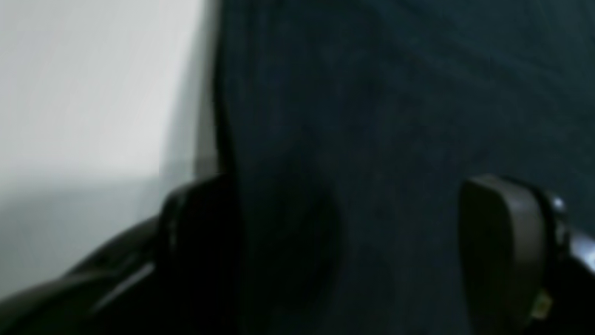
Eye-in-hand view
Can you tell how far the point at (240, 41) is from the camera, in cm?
12.7 centimeters

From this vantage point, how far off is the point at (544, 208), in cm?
7.3 centimeters

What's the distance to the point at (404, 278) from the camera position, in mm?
124 millimeters

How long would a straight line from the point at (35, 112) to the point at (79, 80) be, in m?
0.012 meters

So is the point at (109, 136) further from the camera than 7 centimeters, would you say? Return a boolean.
true

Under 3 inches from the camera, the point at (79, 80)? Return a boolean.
false

